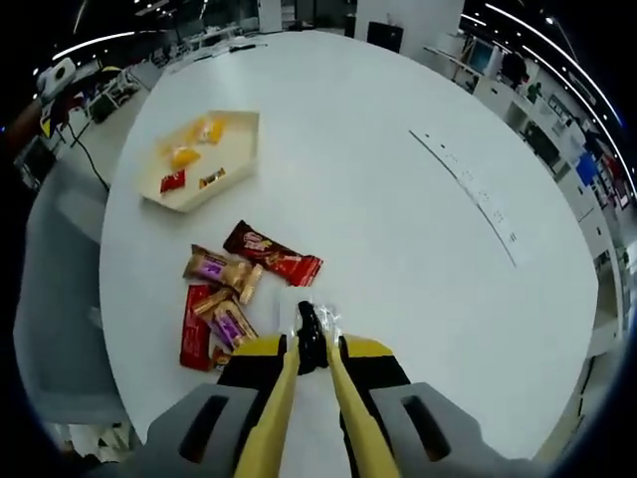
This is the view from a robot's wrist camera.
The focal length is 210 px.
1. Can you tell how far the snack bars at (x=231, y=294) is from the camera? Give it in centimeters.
~17.9 centimeters
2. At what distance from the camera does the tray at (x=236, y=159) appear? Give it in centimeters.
~26.3 centimeters
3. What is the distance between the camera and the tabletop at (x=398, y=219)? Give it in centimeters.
~23.1 centimeters
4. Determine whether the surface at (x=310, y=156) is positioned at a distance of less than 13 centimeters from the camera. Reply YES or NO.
NO
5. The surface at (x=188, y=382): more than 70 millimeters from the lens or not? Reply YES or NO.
YES
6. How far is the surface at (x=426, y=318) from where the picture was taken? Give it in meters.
~0.181 meters
